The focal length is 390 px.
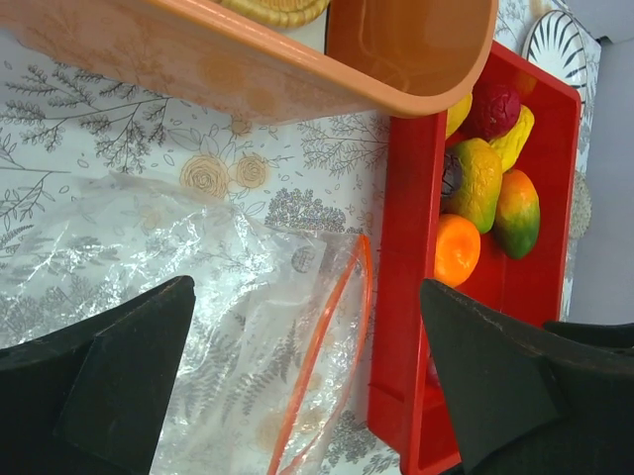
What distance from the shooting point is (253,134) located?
1.063 feet

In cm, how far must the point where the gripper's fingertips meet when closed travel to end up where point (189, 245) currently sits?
17.8

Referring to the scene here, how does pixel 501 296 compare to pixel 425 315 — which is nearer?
pixel 425 315

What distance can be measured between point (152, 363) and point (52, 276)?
0.604 feet

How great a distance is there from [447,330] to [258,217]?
235mm

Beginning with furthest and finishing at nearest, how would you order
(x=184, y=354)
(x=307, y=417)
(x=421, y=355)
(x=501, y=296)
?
1. (x=501, y=296)
2. (x=307, y=417)
3. (x=421, y=355)
4. (x=184, y=354)

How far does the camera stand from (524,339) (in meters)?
0.085

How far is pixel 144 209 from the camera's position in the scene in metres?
0.279

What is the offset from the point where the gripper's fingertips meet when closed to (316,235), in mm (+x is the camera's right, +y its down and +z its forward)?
(8, -24, 221)

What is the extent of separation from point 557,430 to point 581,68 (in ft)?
2.581

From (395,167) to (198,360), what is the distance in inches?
10.37

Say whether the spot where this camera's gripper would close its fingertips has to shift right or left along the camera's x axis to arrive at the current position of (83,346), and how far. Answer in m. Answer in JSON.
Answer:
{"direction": "left", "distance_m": 0.046}

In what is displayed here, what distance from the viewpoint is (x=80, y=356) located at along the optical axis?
0.256ft

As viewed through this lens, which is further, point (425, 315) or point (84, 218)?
point (84, 218)

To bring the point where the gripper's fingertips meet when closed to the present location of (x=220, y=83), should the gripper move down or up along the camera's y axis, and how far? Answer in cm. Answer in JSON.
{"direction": "up", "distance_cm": 11.2}

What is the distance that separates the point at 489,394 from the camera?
0.302 ft

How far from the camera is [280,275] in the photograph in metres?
0.350

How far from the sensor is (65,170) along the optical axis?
250 millimetres

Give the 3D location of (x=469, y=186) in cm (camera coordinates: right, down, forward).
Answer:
(17.1, -5.9, 41.5)

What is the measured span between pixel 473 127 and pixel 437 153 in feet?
0.460

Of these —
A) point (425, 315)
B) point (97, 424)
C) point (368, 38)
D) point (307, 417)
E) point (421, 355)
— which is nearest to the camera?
point (97, 424)

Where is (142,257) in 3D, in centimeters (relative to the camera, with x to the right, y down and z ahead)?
(-12.2, 1.2, 28.2)

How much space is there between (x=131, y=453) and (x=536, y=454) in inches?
3.74

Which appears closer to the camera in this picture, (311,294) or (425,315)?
(425,315)

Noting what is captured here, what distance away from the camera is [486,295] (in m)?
0.544

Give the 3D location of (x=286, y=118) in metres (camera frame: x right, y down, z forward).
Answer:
(-0.017, -0.091, 0.289)

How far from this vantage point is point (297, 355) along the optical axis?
0.369 meters
